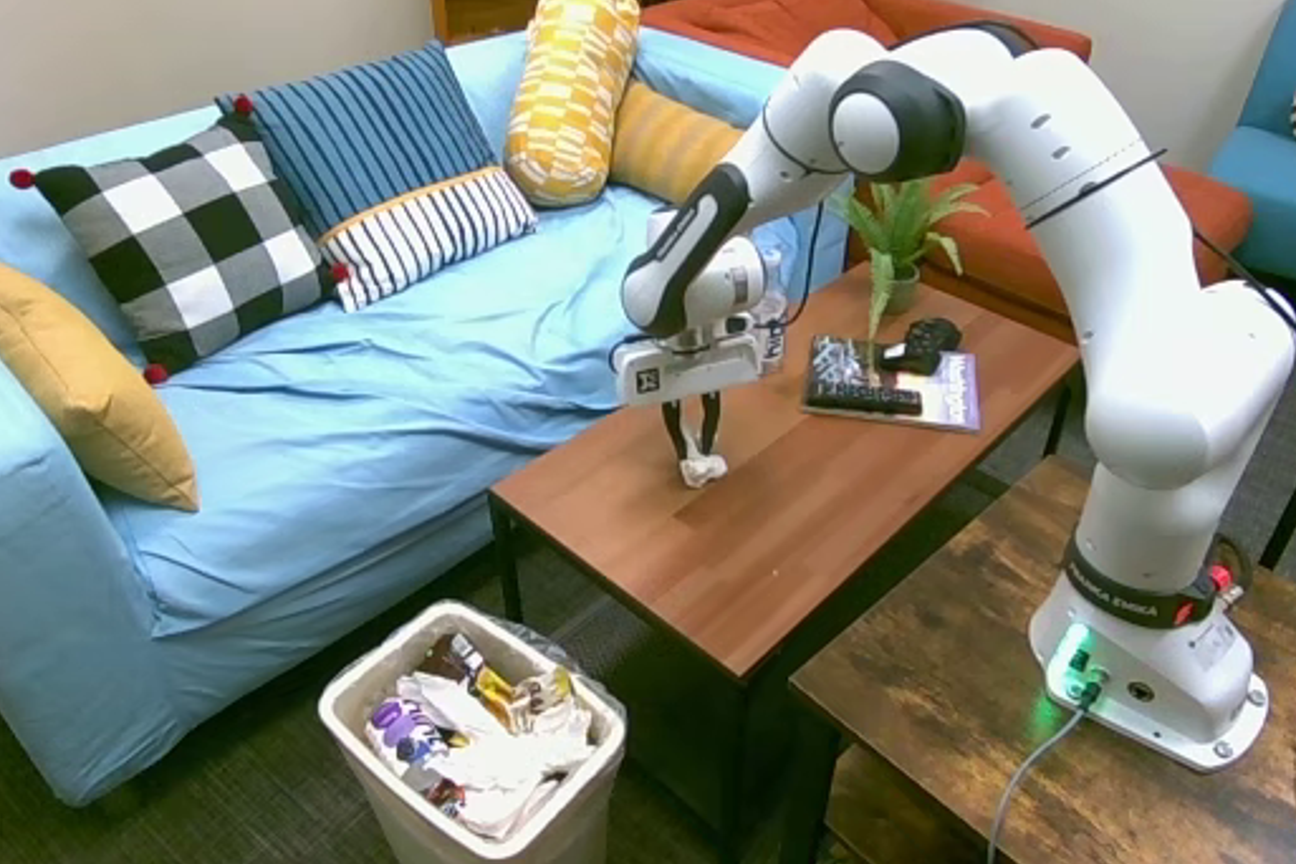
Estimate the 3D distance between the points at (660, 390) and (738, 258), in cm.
22.6
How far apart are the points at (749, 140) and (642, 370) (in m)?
0.38
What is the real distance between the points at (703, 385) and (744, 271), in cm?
21.0
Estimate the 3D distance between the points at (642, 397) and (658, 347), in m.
0.07
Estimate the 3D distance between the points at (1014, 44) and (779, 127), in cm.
22.7
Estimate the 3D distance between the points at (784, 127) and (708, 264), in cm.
17.4
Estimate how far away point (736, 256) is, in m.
1.18
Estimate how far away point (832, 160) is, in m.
0.98
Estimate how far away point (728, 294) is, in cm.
117.2
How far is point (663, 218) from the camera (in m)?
1.23
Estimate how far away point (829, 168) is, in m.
0.99
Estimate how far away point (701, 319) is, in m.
1.16
